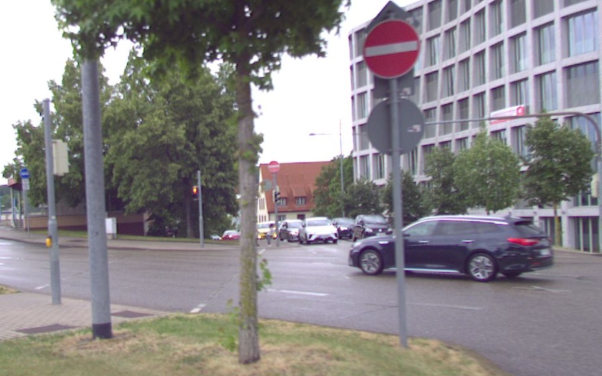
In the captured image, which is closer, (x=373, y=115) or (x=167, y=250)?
(x=167, y=250)

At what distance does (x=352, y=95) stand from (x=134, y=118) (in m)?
50.5

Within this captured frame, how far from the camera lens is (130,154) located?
35.5 meters

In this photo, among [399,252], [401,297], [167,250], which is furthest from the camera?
[167,250]

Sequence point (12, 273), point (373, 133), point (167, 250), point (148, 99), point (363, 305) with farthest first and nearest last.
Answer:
point (373, 133)
point (148, 99)
point (167, 250)
point (12, 273)
point (363, 305)

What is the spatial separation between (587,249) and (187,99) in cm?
2476

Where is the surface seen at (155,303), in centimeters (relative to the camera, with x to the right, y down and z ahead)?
(-272, 209, 1179)

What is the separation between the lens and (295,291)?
1324cm

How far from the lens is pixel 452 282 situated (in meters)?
14.8

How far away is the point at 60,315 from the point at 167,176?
24.6 meters

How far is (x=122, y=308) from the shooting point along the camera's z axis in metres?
10.6

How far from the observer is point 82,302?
36.7 feet

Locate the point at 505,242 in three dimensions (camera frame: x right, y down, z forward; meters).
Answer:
(4.31, 1.16, 14.76)

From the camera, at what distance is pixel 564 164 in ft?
100

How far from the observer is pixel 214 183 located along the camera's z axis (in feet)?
114

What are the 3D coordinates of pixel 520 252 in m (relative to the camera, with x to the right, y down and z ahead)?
(4.65, 1.37, 14.84)

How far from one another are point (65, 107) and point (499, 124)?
37225 mm

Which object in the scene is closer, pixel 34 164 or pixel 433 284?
pixel 433 284

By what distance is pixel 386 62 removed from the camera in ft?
22.8

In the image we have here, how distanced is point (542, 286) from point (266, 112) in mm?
10046

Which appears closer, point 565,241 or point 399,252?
point 565,241

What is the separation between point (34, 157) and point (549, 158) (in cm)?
2652

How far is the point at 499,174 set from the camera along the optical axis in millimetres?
37890
